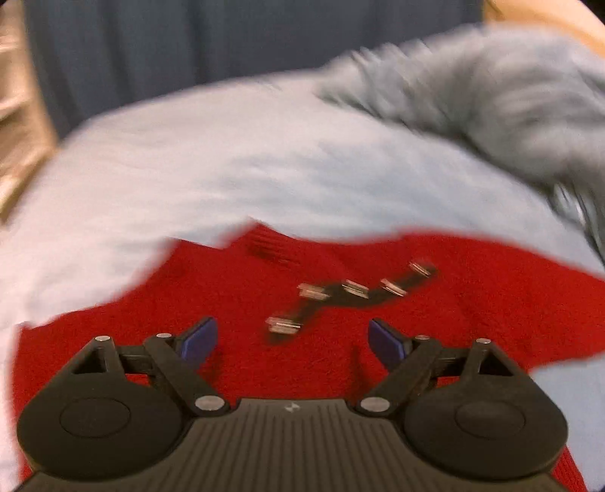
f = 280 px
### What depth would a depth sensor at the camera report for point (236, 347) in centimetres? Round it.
17

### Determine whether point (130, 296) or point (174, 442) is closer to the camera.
point (174, 442)

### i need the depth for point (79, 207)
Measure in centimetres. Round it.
34

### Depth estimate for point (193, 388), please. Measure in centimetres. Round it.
7

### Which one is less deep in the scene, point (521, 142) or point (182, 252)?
point (182, 252)

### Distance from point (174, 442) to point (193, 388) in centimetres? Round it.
2

